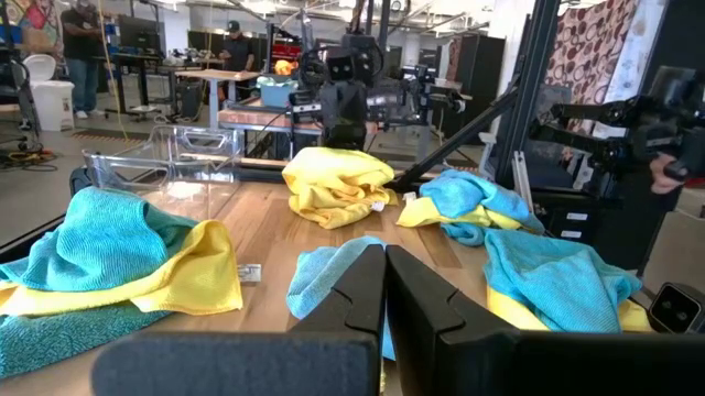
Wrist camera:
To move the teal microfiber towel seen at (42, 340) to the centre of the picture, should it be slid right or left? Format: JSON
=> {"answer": "right"}
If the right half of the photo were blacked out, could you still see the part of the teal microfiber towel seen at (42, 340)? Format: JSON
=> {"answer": "yes"}
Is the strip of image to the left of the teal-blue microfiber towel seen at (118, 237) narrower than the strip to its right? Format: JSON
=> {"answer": "yes"}
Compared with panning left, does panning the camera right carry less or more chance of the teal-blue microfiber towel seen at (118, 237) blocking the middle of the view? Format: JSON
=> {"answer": "less"}
